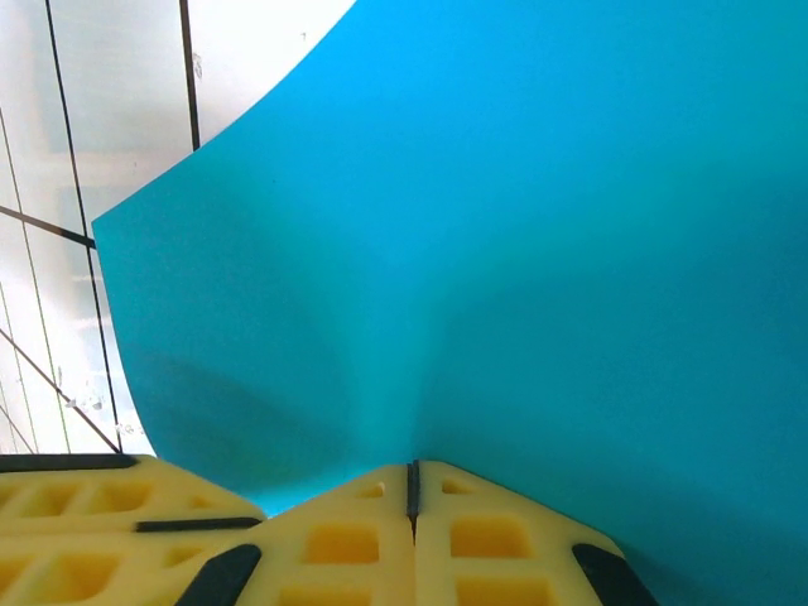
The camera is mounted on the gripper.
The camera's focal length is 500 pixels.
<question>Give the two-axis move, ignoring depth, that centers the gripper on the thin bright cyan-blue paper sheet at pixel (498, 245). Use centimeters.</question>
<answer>1.2 centimeters right, 4.8 centimeters up</answer>
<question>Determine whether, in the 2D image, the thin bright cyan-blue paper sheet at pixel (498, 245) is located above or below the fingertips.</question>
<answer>above</answer>
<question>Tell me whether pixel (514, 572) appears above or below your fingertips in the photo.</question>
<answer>below</answer>
